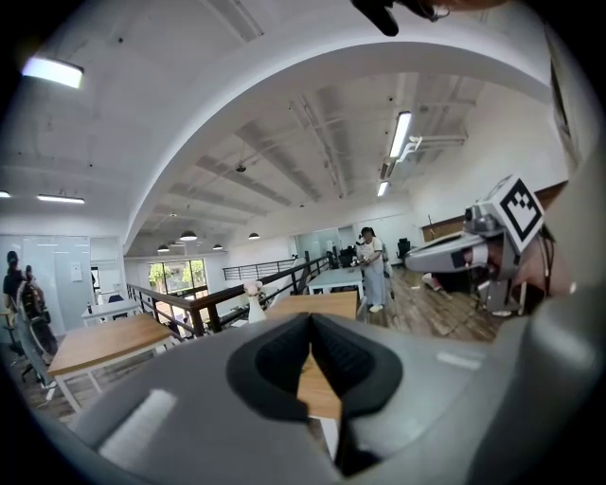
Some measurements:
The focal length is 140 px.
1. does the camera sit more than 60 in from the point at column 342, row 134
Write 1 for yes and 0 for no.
1
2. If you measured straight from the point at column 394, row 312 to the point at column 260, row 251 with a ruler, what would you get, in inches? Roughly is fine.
~234 in
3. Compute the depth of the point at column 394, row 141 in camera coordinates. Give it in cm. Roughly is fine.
~200 cm
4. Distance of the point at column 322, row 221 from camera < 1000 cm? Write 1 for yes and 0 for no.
1
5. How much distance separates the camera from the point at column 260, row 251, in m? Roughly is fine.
~6.65 m
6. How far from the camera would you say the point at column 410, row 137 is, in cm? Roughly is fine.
~184 cm
